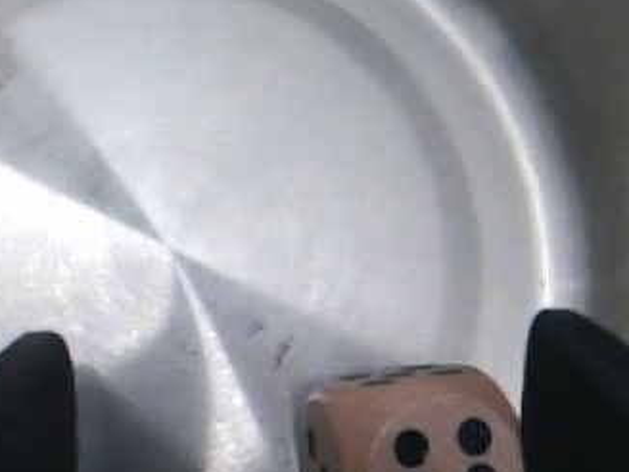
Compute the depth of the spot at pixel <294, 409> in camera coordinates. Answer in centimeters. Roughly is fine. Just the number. 17
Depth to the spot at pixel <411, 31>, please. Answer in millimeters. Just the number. 182
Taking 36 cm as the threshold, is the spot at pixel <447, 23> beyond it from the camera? No
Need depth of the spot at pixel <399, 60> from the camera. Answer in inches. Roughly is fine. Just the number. 7
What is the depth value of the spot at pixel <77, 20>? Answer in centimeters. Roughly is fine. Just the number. 17
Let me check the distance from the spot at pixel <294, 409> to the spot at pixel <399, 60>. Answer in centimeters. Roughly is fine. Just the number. 7
